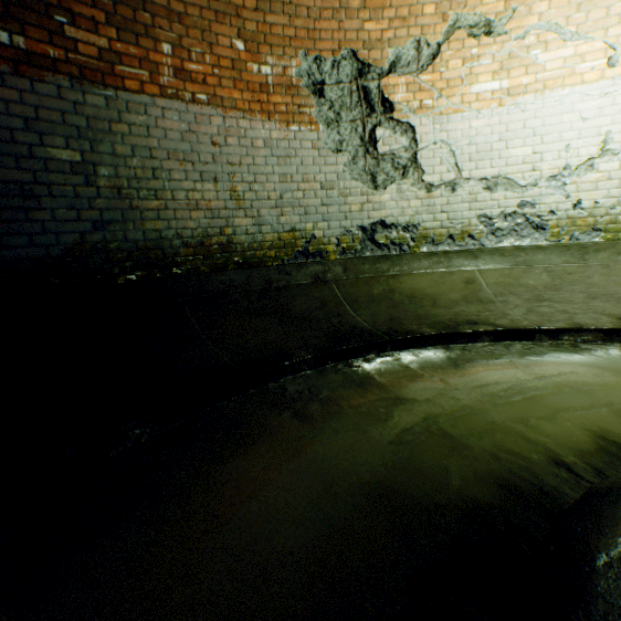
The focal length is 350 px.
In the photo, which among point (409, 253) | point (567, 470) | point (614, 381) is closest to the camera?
point (567, 470)

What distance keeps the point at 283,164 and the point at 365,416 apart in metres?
3.01

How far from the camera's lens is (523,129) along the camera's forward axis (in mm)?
3914

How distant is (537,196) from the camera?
13.2ft

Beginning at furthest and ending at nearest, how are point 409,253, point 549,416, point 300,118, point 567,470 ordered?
point 409,253 → point 300,118 → point 549,416 → point 567,470

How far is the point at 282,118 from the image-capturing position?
150 inches

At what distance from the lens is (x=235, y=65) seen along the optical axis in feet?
11.4

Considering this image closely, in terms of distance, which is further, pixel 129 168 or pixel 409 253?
pixel 409 253

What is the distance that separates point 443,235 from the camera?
4.33 meters

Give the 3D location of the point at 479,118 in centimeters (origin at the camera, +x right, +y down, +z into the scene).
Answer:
(192, -219, 398)

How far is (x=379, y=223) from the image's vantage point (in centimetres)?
432

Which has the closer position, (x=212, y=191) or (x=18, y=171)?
(x=18, y=171)

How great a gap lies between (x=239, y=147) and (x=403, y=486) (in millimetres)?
3476

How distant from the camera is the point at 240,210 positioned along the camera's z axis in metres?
3.76

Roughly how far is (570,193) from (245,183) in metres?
3.57

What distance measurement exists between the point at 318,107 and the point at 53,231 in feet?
9.73

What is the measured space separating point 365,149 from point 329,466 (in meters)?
3.68

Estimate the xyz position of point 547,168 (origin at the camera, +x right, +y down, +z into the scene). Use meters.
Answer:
(2.63, -1.58, 3.93)

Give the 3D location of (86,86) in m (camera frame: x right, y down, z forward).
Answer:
(-1.81, -1.81, 2.73)

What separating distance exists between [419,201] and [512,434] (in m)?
3.21

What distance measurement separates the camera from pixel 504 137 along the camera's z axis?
13.1ft

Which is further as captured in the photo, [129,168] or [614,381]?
[129,168]

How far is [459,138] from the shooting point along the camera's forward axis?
4.06m
